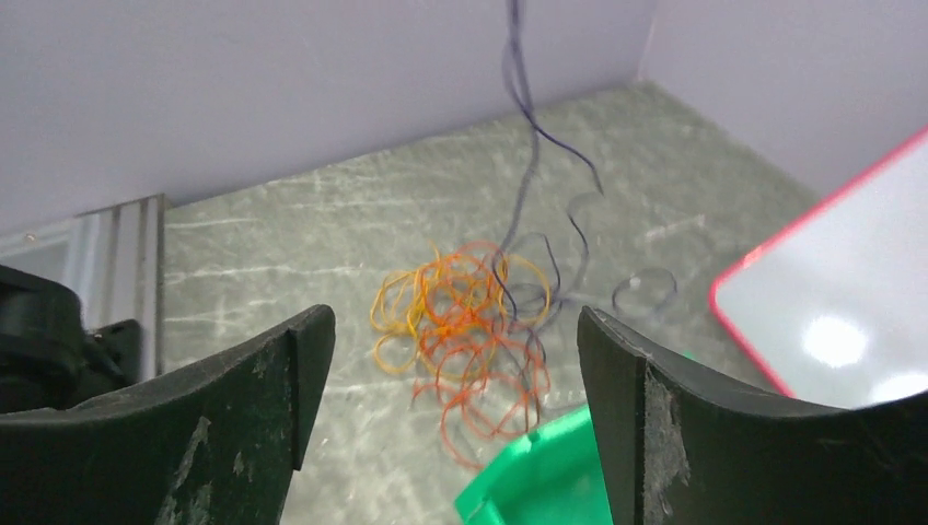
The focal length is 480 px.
How far in front of the end effector tip, along its axis, is the green plastic bin at (540, 487) (centimeters)?
1.3 centimeters

From the jaws, how far left or right is the pink-framed whiteboard at (820, 301) (centimeters)?
27.9 centimeters right

How far should you strafe to line up with the green plastic bin at (540, 487) (centimeters)?
5.4 centimeters right

I need the approach-axis distance from the fingertips to the pink-framed whiteboard at (820, 301). Give it in centimeters.
13.3 centimeters

